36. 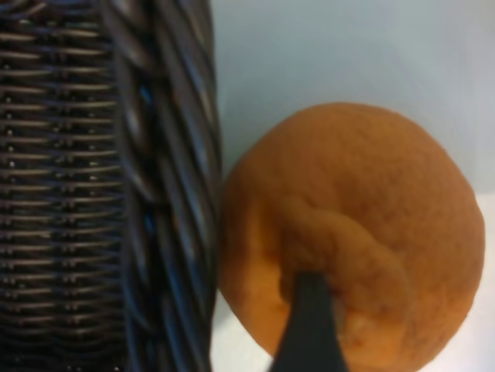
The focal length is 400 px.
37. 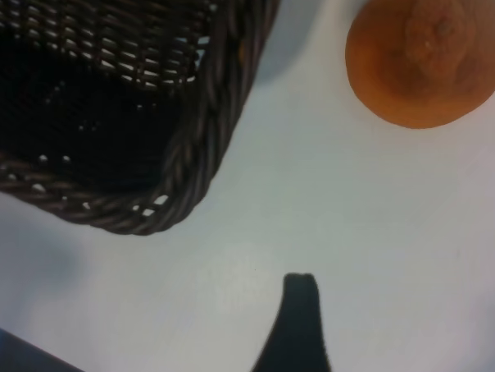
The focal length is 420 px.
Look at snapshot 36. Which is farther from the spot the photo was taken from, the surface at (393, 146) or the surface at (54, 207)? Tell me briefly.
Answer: Probably the surface at (54, 207).
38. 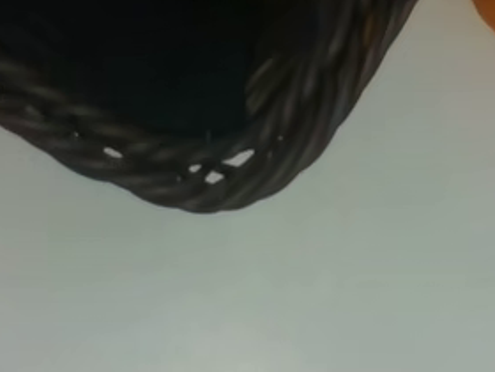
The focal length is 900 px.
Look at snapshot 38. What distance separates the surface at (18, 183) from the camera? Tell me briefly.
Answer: Roughly 28.8 centimetres from the viewpoint.
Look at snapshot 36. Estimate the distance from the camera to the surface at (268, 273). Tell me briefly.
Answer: 10.6 centimetres, roughly.
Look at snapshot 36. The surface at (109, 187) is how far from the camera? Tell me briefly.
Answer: Depth: 15.6 centimetres.
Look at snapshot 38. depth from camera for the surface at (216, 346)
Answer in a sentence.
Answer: The depth is 28.4 centimetres.
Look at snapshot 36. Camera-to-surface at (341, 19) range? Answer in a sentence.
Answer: Its depth is about 13.5 centimetres.
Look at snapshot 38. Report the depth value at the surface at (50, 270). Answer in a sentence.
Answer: I'd say 28.9 centimetres.
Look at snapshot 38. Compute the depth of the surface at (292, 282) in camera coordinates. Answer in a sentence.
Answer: Its depth is about 28.0 centimetres.
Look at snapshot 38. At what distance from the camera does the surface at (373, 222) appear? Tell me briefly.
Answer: 27.6 centimetres, roughly.
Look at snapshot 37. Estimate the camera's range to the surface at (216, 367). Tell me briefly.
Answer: 29.0 centimetres, roughly.
